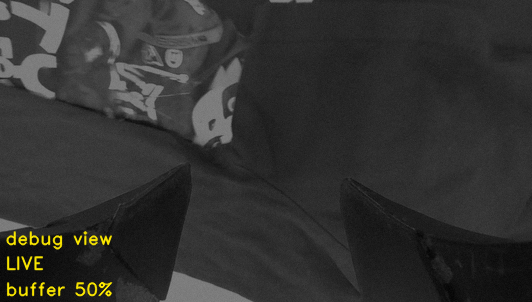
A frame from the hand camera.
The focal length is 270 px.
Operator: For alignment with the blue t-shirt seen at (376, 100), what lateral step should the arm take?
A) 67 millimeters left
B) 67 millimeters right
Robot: B)
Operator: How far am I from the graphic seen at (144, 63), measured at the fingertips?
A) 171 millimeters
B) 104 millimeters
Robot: B)
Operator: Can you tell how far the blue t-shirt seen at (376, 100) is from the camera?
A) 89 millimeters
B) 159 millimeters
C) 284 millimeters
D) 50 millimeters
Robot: B)
